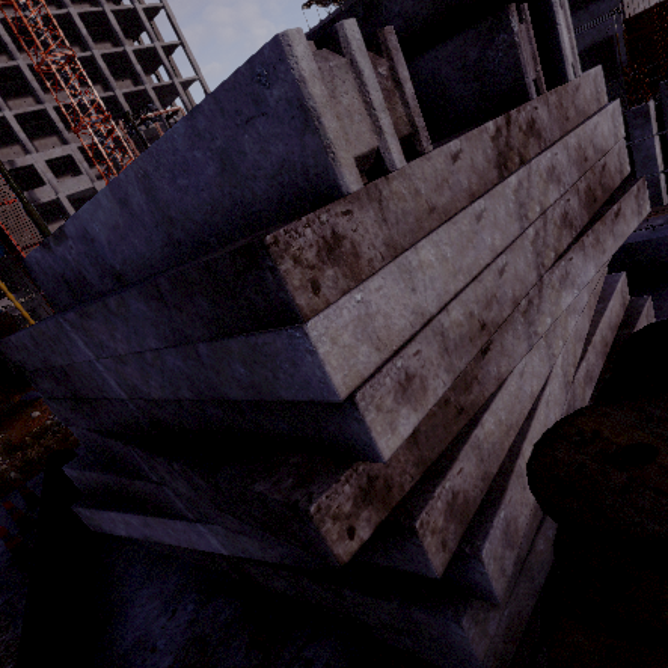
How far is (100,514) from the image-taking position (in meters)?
4.18

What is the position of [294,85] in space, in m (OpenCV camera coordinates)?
(-0.12, -0.79, 1.69)

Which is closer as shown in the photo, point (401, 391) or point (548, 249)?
point (401, 391)

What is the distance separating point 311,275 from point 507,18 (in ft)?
7.60

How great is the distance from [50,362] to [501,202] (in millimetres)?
3247

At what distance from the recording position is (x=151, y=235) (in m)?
2.86

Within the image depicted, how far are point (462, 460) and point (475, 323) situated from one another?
66 cm

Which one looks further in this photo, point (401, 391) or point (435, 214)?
point (435, 214)

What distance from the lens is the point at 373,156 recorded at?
1926mm

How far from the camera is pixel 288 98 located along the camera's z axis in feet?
5.68

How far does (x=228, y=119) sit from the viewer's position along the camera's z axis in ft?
6.49

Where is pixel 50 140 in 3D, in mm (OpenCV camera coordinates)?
(-30627, -20608, 59275)

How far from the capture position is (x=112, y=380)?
10.3 feet

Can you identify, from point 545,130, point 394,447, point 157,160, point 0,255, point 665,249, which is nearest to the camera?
point 394,447

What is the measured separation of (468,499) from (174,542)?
251cm

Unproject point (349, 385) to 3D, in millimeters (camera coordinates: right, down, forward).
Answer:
(59, 189, 1712)

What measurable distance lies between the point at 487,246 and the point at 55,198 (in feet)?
202

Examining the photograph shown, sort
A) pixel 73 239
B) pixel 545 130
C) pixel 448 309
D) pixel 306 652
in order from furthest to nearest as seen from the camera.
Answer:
pixel 73 239
pixel 545 130
pixel 306 652
pixel 448 309

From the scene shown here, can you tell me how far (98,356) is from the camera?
9.88 feet

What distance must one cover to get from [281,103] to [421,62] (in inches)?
77.6

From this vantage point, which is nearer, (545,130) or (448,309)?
(448,309)

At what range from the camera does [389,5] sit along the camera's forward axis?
11.5 feet

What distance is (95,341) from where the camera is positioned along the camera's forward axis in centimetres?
291
